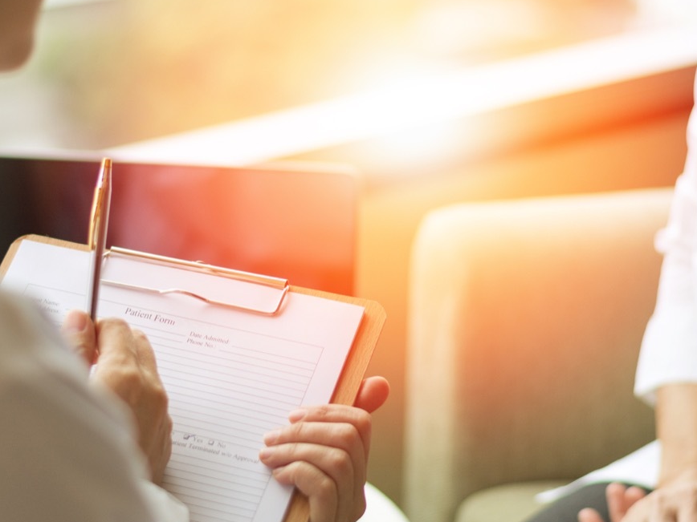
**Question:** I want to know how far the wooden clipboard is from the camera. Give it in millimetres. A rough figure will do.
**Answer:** The depth is 768 mm.

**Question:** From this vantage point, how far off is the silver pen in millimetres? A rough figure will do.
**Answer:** The camera is 750 mm from the silver pen.

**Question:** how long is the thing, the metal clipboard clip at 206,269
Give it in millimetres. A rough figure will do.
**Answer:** Around 117 mm, longest side.

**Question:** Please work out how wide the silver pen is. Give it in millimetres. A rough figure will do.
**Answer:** I'd estimate 10 mm.

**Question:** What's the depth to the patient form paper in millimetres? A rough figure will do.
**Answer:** Around 773 mm.

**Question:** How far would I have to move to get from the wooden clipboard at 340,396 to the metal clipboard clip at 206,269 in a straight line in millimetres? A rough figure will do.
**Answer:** Looks like 124 mm.

